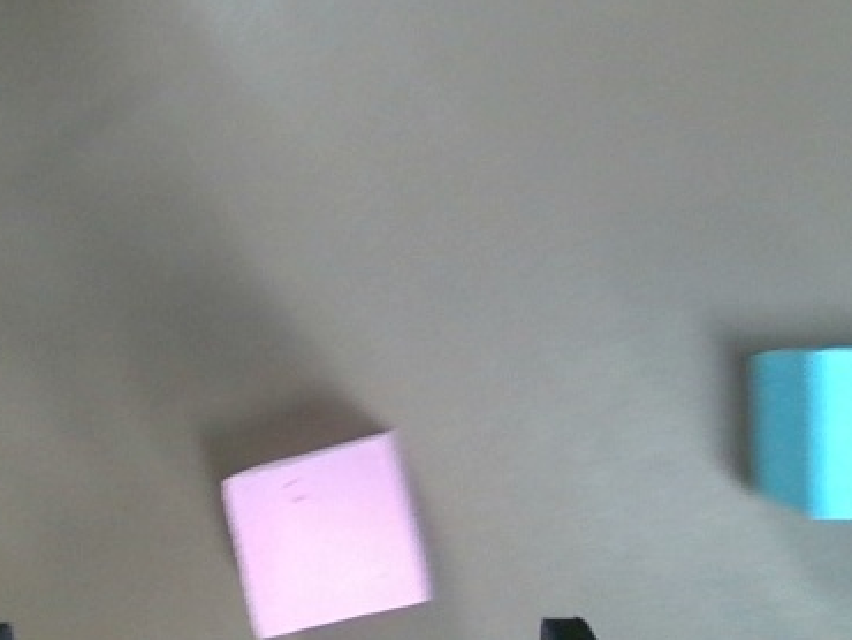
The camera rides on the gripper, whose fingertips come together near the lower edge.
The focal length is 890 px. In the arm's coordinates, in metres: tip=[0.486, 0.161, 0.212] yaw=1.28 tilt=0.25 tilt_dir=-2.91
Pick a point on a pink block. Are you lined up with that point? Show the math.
Pink block: pixel (325, 535)
Going straight down, the gripper lands at: (360, 515)
Gap right in the picture ≈ -0.014 m
Gap up in the picture ≈ -0.007 m
Picture right, in the arm's axes = (cos(yaw), sin(yaw)) = (cos(1.28), sin(1.28)) = (0.287, 0.958)
Picture up, in the arm's axes = (-sin(yaw), cos(yaw)) = (-0.958, 0.287)
Move = gap right × picture right + gap up × picture up = -0.014 × (0.287, 0.958) + (-0.007) × (-0.958, 0.287) = (0.003, -0.015) m
Goal = tip + move = (0.486, 0.161) + (0.003, -0.015) = (0.489, 0.146) m
Length of the move = √(0.003² + (-0.015)²) = 0.015 m
Lined up (within 0.02 m)? 0.015 < 0.02, so yes
